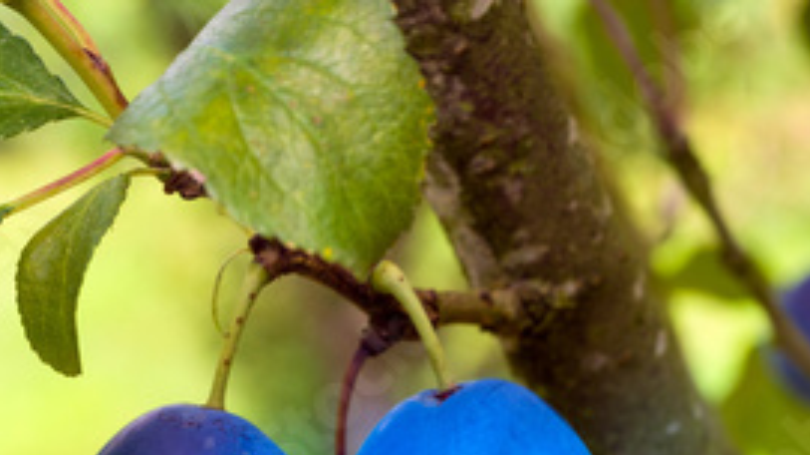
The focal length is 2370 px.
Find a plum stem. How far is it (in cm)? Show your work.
Position in the image: (237, 333)
Endpoints: (213, 408), (258, 264)
Span in pixels = √((258 - 213)² + (408 - 264)²) = 151 px
Physical span ≈ 1.8 cm
Depth = focal length × physical span / span in pixels = 2370 × 1.8 / 151 = 28.3 cm
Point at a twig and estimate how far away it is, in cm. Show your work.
Position in the image: (434, 300)
Endpoints: (255, 258), (572, 303)
Span in pixels = √((572 - 255)² + (303 - 258)²) = 320 px
Physical span ≈ 4.1 cm
Depth = focal length × physical span / span in pixels = 2370 × 4.1 / 320 = 30.4 cm
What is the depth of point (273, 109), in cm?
25.1
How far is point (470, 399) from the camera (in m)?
0.290
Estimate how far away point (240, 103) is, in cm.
25.1
